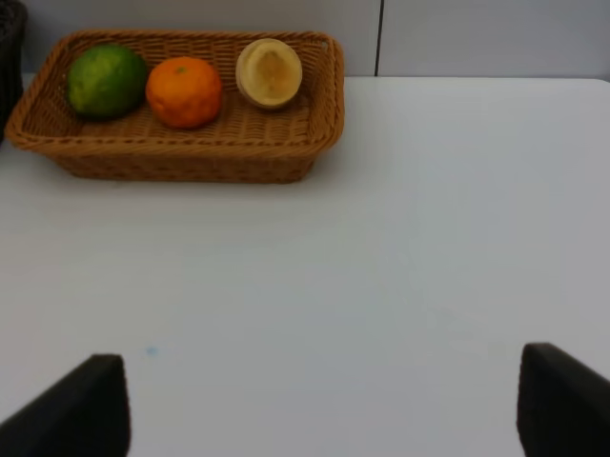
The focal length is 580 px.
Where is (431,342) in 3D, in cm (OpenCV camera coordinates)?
(9.8, 8.9, 46.2)

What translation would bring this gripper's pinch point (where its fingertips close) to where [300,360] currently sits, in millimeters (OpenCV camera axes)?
(-7, 70, 328)

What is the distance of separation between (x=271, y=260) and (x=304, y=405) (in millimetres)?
144

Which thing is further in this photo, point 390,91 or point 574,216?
point 390,91

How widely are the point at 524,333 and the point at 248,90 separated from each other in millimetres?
376

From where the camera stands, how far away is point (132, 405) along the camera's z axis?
419 mm

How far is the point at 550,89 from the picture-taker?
28.50 inches

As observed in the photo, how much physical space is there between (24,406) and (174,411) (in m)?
0.106

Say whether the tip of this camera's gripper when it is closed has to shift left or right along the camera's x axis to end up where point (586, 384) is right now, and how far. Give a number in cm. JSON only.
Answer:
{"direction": "right", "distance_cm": 4.4}

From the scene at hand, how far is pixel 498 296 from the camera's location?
1.625 feet

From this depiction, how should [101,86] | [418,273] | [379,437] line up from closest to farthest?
[379,437]
[418,273]
[101,86]

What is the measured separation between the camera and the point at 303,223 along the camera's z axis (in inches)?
21.82

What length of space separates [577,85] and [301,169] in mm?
395

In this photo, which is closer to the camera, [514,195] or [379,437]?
[379,437]

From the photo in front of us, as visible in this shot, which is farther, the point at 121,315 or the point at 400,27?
the point at 400,27

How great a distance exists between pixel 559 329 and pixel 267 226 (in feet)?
0.876

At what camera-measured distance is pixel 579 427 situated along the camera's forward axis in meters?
0.096

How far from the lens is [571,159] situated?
24.76 inches

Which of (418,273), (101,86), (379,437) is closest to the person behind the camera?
(379,437)

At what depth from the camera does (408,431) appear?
1.340 ft

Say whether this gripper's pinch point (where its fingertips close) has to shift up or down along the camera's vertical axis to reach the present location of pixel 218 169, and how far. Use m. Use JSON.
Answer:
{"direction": "up", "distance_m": 0.090}

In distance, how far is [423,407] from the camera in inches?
16.62

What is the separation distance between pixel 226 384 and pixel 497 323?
222 mm

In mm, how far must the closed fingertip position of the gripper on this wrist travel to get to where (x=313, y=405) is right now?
316

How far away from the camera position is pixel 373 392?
0.429 metres

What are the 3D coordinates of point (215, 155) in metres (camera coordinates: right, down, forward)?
(-0.084, -0.069, 0.536)

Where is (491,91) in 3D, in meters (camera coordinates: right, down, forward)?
(0.226, -0.171, 0.718)
